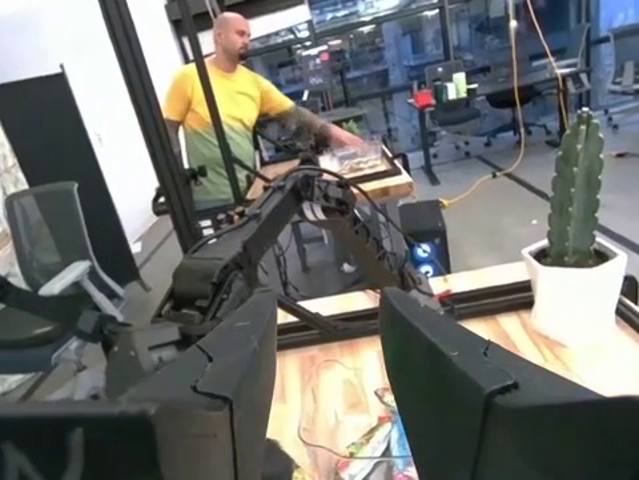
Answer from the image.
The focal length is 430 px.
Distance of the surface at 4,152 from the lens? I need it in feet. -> 9
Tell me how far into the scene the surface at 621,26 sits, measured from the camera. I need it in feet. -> 14
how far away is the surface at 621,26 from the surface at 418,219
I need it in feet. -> 12
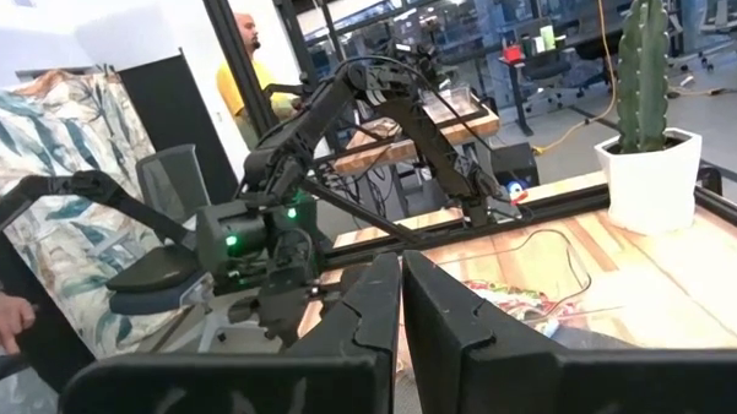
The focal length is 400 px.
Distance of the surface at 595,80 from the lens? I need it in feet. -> 14
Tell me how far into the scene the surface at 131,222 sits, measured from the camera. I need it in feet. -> 9
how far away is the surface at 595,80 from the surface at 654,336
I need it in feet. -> 16
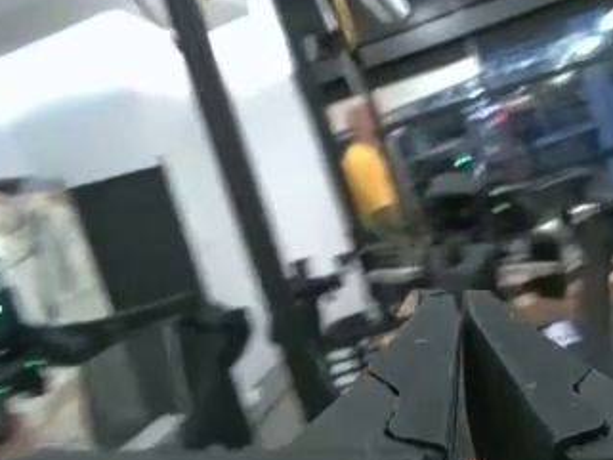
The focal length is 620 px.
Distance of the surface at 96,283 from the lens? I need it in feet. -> 11
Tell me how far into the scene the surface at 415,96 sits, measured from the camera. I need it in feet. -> 17
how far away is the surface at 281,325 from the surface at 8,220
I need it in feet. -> 8
